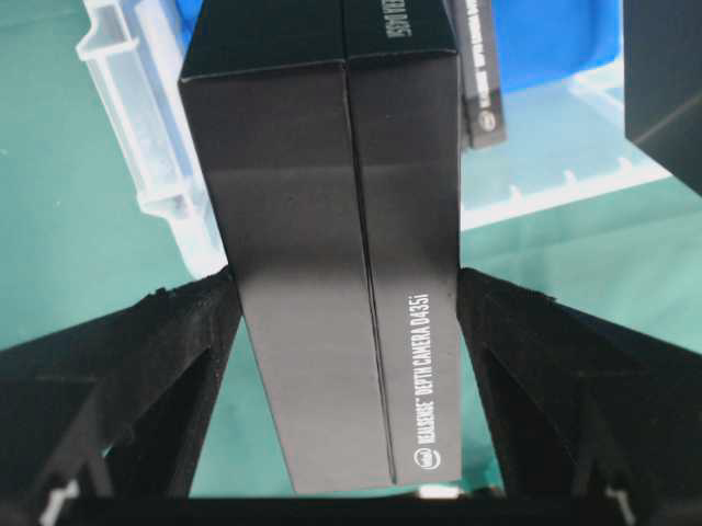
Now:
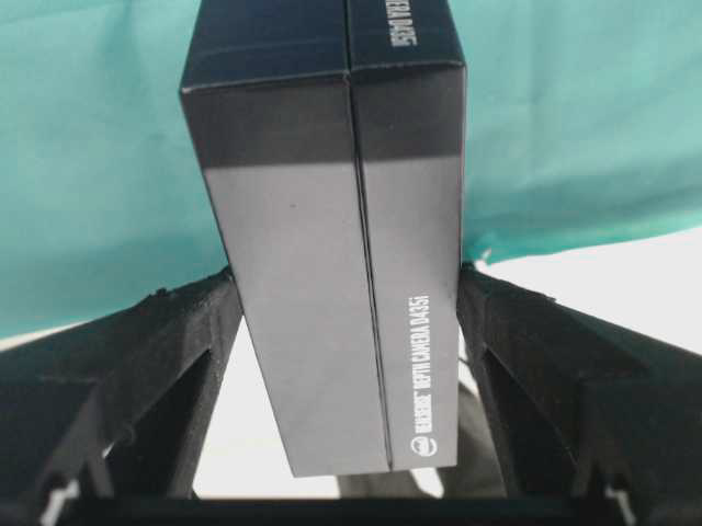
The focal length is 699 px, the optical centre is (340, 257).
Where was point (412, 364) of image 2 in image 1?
moved
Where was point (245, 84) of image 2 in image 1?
moved
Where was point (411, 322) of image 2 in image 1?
moved
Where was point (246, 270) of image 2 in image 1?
moved
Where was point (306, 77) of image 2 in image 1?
moved
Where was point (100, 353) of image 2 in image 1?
on the gripper
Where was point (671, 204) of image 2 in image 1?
hidden
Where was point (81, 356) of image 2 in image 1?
on the gripper
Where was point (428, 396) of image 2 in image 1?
moved
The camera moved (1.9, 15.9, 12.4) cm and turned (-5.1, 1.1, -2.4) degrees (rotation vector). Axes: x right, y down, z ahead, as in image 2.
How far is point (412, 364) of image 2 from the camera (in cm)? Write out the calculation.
Match in image 1: it moved, so can't triangulate
Depth by eye: about 17.4 cm
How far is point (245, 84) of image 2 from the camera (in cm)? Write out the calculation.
Match in image 1: it moved, so can't triangulate
Depth by eye: about 12.3 cm
